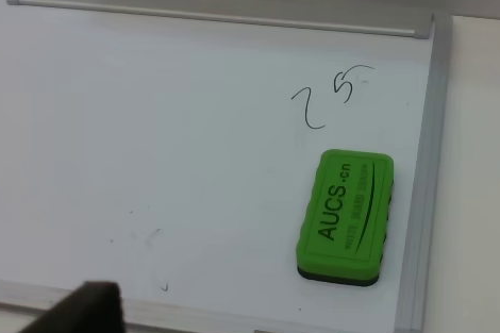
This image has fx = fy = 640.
To grasp the eraser, the gripper must open about 5.7 centimetres.
Straight-line distance, the eraser at pixel (x=346, y=217) to the whiteboard at pixel (x=146, y=122): 22.1 centimetres.
Comparing the whiteboard with the eraser, the nearer to the camera is the eraser.
